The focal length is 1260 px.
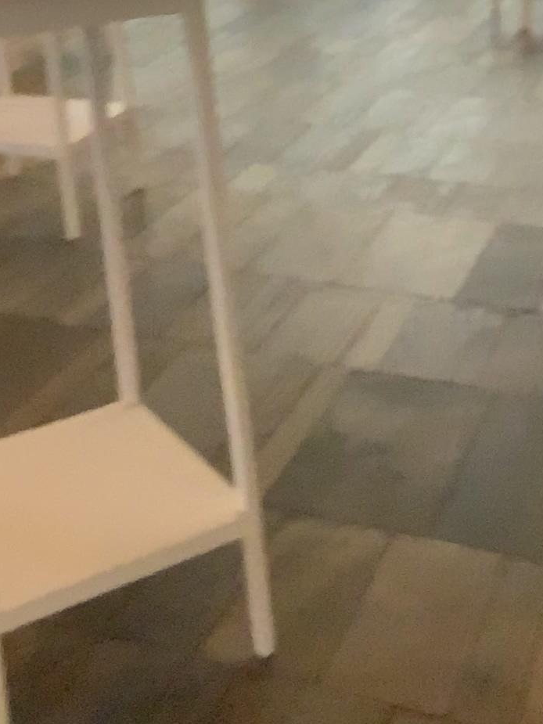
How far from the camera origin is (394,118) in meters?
4.81

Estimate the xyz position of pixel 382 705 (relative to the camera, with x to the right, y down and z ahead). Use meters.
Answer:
(0.18, 0.55, 2.07)

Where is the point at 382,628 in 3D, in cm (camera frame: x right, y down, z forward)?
(20, 47, 224)

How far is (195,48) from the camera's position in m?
1.69

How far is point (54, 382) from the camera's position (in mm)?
2978

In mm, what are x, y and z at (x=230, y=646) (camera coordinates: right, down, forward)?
(-69, 486, 2201)

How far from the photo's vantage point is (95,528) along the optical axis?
2036 millimetres

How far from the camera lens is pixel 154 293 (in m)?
3.28

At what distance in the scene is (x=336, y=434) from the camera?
2.81 m

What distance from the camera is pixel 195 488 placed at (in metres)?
2.13

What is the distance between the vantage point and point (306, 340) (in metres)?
3.22

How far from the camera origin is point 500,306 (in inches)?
132
